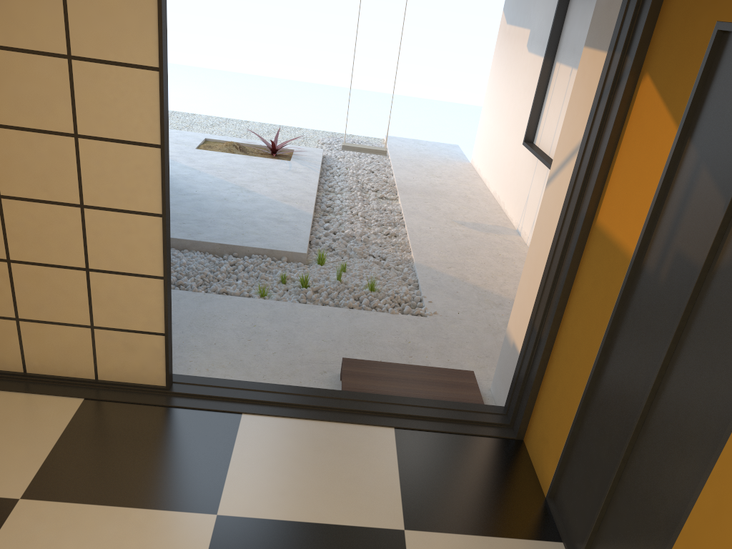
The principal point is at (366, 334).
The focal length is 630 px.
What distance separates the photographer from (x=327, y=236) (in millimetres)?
5137

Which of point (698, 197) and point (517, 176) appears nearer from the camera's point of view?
point (698, 197)

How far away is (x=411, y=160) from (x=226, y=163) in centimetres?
250

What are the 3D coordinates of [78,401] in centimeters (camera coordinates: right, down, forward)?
(-120, 28, 264)

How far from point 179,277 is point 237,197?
1.64m

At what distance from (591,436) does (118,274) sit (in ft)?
6.22

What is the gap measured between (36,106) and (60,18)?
308 mm

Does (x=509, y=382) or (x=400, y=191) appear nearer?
(x=509, y=382)

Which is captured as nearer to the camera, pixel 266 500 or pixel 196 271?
pixel 266 500

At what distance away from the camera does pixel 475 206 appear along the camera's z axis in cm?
648

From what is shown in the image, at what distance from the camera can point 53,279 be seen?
2514mm

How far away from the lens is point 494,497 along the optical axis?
247 centimetres

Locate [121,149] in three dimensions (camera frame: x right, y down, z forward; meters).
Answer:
(-0.88, -0.66, 2.27)

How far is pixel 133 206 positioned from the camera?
238 centimetres

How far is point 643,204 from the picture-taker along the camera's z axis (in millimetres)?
1980

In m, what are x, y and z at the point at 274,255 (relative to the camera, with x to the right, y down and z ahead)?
(-0.67, -0.57, 4.60)

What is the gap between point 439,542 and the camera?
222cm

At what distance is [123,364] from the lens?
271 centimetres

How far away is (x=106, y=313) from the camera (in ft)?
8.50

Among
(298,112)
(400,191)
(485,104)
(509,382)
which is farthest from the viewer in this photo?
(298,112)

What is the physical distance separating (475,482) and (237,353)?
150 cm

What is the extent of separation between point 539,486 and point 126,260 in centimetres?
188

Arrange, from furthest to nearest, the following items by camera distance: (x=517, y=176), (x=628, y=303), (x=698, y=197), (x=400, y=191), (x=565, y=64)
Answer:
(x=400, y=191), (x=517, y=176), (x=565, y=64), (x=628, y=303), (x=698, y=197)
